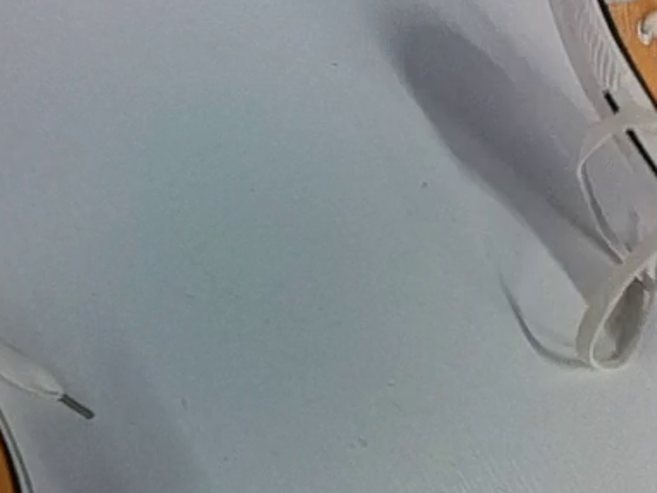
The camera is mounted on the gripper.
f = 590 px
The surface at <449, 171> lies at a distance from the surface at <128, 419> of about 216 millimetres.
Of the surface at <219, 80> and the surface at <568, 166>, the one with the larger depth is the surface at <568, 166>.
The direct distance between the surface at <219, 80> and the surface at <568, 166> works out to 231 millimetres.
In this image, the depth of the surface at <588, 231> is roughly 351 millimetres.
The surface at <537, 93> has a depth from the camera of 394 millimetres.
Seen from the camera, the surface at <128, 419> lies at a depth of 211 millimetres.
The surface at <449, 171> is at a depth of 327 millimetres.
